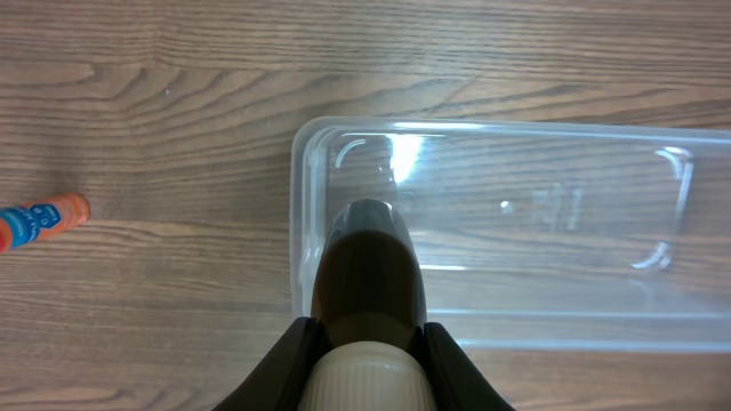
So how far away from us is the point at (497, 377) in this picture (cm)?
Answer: The point at (497, 377) sits about 34.3 centimeters away.
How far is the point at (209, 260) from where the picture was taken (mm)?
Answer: Roughly 314 millimeters from the viewpoint.
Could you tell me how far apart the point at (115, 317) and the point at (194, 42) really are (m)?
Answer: Somewhere around 0.245 meters.
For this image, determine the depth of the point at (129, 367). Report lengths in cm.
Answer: Depth: 33.5 centimeters.
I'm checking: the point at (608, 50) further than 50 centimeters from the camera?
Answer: No
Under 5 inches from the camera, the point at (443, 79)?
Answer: No
